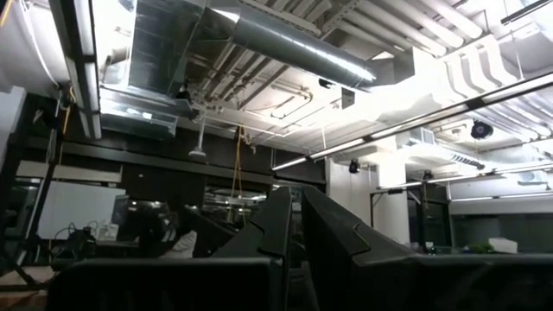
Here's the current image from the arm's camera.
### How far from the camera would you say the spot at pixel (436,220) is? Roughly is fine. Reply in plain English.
The camera is 4.6 m from the spot at pixel (436,220).

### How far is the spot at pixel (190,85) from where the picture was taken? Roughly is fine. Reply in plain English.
Roughly 3.5 m.

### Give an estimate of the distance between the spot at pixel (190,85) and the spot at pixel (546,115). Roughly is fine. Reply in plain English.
Straight line: 4.1 m.

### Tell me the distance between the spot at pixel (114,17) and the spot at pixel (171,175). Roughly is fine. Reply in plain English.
Close to 2.5 m.

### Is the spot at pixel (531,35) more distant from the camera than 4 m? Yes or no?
no

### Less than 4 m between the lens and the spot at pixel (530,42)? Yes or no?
yes

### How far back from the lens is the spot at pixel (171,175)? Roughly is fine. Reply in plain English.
About 4.4 m from the camera.

